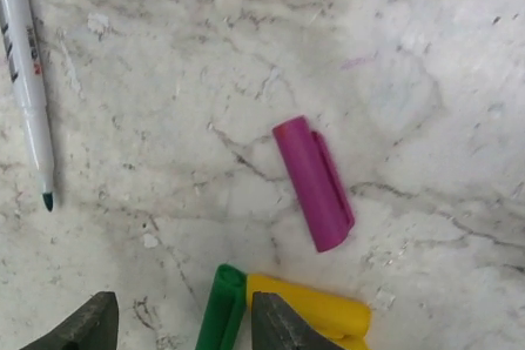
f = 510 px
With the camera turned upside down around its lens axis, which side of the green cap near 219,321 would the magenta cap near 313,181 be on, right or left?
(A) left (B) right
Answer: A
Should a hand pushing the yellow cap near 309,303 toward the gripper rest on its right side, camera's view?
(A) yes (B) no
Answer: A
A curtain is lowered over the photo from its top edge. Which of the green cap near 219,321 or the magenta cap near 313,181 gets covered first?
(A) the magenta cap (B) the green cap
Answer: A
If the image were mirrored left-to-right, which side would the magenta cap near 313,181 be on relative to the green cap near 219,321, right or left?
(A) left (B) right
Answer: A
